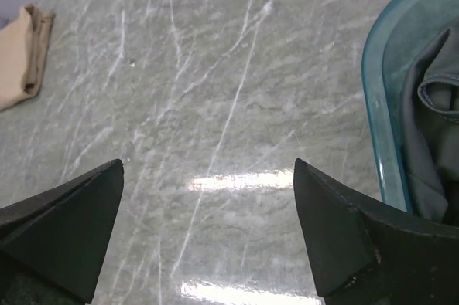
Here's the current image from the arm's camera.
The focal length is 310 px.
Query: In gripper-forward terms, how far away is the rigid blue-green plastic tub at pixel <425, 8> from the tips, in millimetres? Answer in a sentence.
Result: Along the gripper's pointing direction, the rigid blue-green plastic tub at pixel <425, 8> lies ahead of the fingertips by 130 mm.
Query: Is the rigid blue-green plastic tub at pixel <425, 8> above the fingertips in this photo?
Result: Yes.
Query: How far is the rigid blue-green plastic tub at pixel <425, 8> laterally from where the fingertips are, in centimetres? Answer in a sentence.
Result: The arm's lateral step to align the jaws with the rigid blue-green plastic tub at pixel <425, 8> is 15.6 cm right.
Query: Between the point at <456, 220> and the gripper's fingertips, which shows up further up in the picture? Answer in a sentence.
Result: The gripper's fingertips are further up in the picture.
